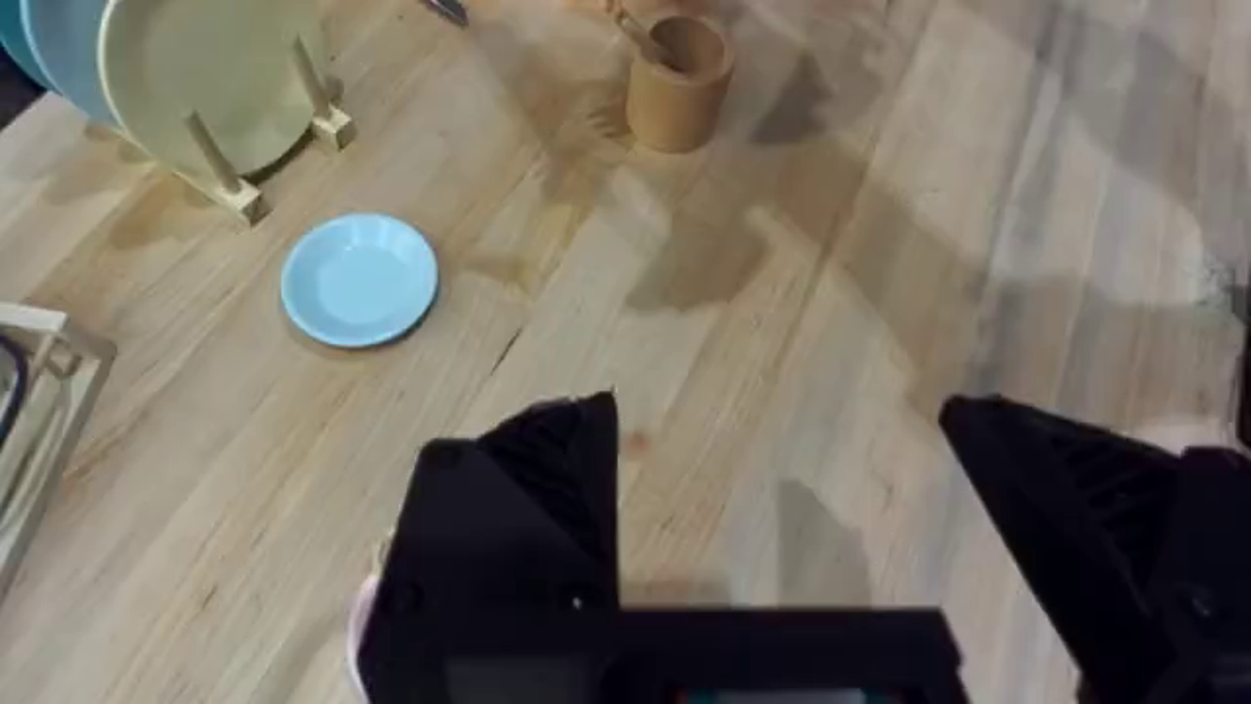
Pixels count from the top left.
1. Judging by the image, how wide do you think the plate near (362, 266) is?
7.7 cm.
